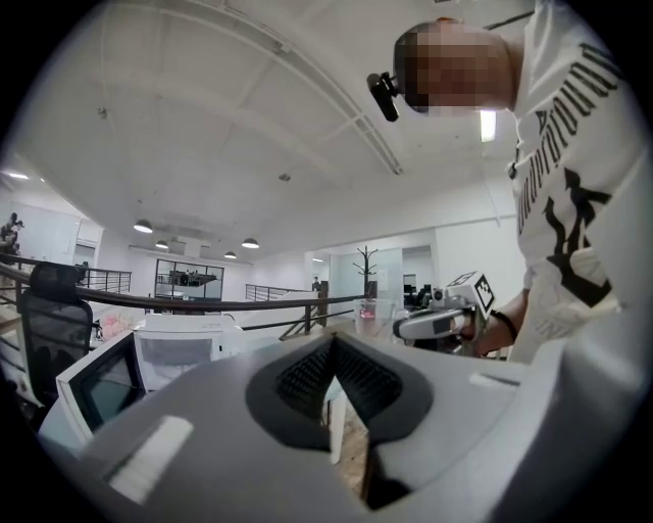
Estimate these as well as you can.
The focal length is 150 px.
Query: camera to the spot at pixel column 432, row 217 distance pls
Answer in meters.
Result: 2.367 meters.
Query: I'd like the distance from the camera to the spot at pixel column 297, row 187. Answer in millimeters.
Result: 3772 millimeters or so.
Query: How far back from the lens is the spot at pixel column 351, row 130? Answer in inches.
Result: Close to 83.0 inches.
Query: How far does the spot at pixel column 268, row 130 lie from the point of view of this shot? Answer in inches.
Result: The depth is 79.7 inches.
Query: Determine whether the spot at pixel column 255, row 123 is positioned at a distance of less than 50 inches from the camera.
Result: no
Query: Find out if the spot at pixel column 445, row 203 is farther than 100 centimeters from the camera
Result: yes
